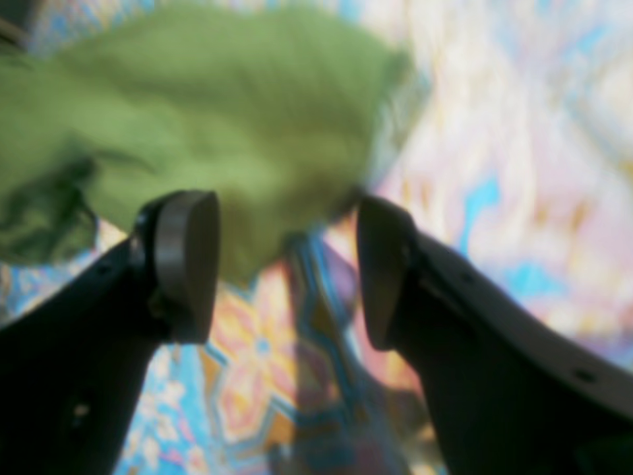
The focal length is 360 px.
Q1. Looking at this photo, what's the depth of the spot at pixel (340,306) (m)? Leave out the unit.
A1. 0.147

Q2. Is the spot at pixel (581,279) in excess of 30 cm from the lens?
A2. No

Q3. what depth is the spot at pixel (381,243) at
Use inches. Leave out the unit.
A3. 3.8

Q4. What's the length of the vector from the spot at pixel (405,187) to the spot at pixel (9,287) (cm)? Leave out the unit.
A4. 43.2

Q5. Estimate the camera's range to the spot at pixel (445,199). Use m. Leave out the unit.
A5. 0.134

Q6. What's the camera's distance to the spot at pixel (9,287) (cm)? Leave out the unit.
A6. 35.9

